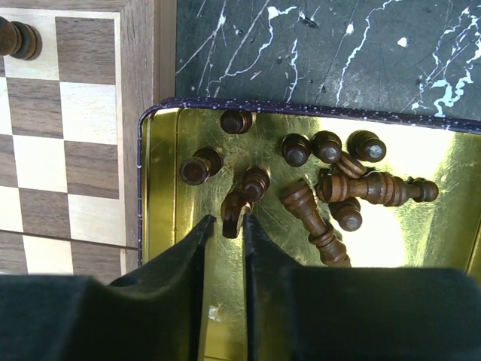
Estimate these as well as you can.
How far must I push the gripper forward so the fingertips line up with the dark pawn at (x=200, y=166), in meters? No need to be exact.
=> 0.02 m.
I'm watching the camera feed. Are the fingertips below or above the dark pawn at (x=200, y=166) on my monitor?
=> Below.
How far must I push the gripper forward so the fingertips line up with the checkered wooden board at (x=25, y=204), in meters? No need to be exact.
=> 0.03 m.
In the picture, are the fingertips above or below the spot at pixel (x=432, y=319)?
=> Above.
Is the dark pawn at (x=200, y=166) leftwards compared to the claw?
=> Yes.
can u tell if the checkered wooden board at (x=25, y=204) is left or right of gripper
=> Left.
